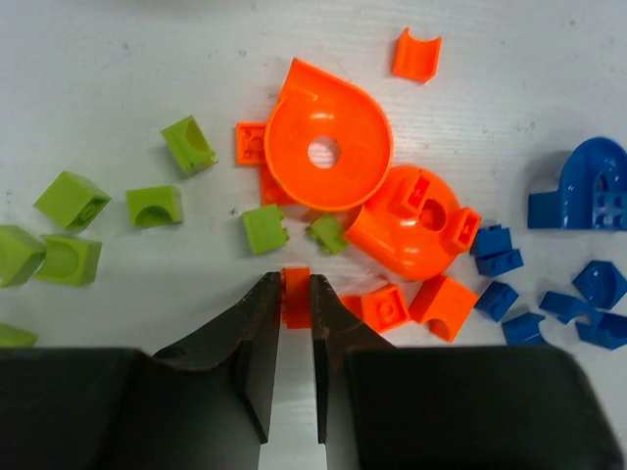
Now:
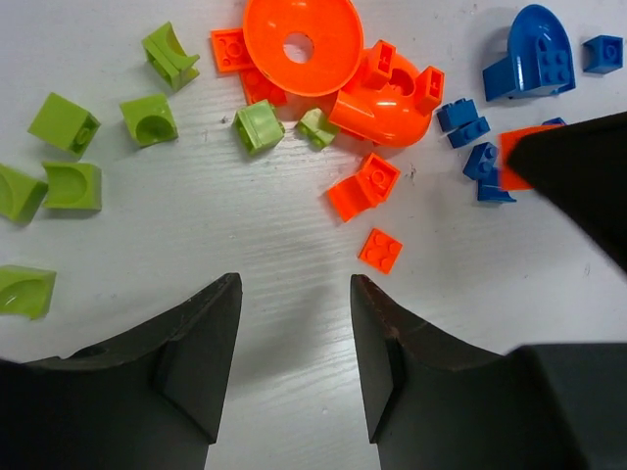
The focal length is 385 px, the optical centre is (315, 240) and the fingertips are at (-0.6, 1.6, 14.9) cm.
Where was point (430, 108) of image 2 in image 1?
[456, 251]
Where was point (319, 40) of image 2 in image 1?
[347, 147]
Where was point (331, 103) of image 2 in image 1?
[348, 216]
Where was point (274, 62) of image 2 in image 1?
[292, 168]
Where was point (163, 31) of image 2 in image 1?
[183, 125]
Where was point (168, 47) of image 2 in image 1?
[185, 140]
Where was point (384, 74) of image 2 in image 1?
[413, 210]
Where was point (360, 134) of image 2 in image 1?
[375, 259]
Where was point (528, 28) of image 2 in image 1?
[590, 161]
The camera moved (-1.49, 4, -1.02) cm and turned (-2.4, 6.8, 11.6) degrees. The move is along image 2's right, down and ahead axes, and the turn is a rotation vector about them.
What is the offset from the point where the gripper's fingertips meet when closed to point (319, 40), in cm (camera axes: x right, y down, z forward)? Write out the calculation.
In image 1: (347, 147)
Lens distortion: small
With the camera's turn undone = (347, 147) rotated by (2.4, -6.8, -11.6) degrees = (280, 130)
Disparity in y = 130 - 40 = 90 px
Pixels from centre = 130 - 240 = -110 px
Depth = (focal length * move down - pixels from centre * move ahead) / disparity = (385 * 4 - (-110) * (-1.02)) / 90 = (1540 - 112.2) / 90 = 1427.8 / 90 = 15.9 cm
Right of the camera = (x - centre x) * depth / focal length = (319 - 315) * 15.9 / 385 = 0.2 cm
Down from the camera = (y - centre y) * depth / focal length = (40 - 240) * 15.9 / 385 = -8.3 cm
From the fingertips = (right, down, depth) - fingertips = (0.2, -8.3, 15.9) - (-0.6, 1.6, 14.9) = (0.8, -9.9, 1.0) cm
Between the fingers? no
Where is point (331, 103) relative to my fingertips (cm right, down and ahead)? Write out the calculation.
In image 1: (348, 216)
Lens distortion: small
With the camera's turn undone = (348, 216) rotated by (2.4, -6.8, -11.6) degrees = (295, 198)
Disparity in y = 198 - 103 = 95 px
Pixels from centre = 198 - 240 = -42 px
Depth = (focal length * move down - pixels from centre * move ahead) / disparity = (385 * 4 - (-42) * (-1.02)) / 95 = (1540 - 42.84) / 95 = 1497.16 / 95 = 15.8 cm
Right of the camera = (x - centre x) * depth / focal length = (331 - 315) * 15.8 / 385 = 0.7 cm
Down from the camera = (y - centre y) * depth / focal length = (103 - 240) * 15.8 / 385 = -5.6 cm
From the fingertips = (right, down, depth) - fingertips = (0.7, -5.6, 15.8) - (-0.6, 1.6, 14.9) = (1.3, -7.2, 0.9) cm
Between the fingers? no
